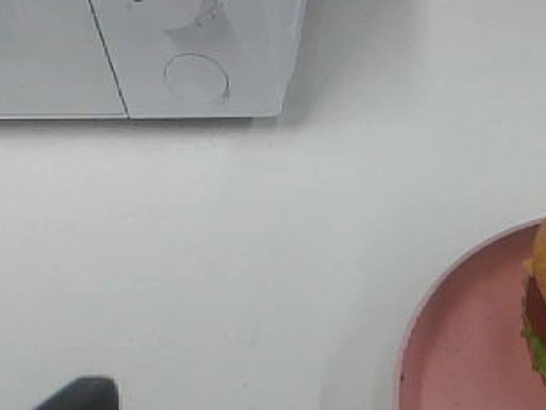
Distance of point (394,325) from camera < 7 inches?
No
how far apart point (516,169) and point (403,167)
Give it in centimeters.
About 6.4 centimeters
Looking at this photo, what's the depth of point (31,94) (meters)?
About 0.532 meters
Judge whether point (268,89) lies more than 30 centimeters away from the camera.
Yes
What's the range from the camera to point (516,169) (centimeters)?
About 48.8 centimeters
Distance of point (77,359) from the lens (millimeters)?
About 437 millimeters
